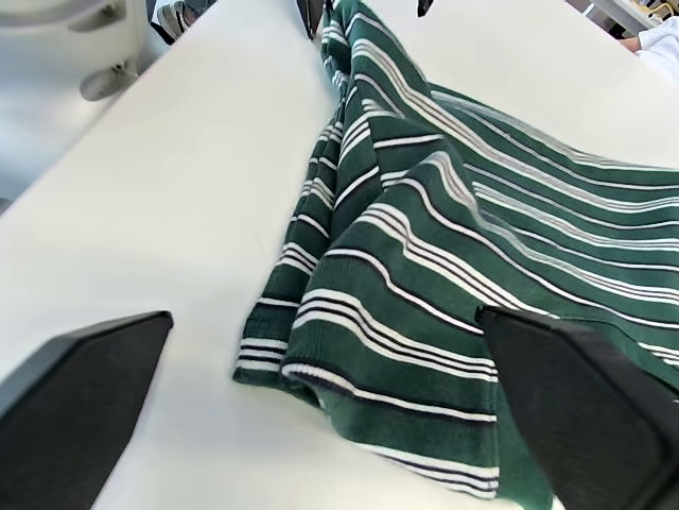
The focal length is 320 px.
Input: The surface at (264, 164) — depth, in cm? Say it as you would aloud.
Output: Fourteen centimetres
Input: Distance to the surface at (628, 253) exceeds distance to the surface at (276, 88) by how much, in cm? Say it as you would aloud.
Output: Four centimetres
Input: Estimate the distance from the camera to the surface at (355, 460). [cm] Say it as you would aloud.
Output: Ten centimetres
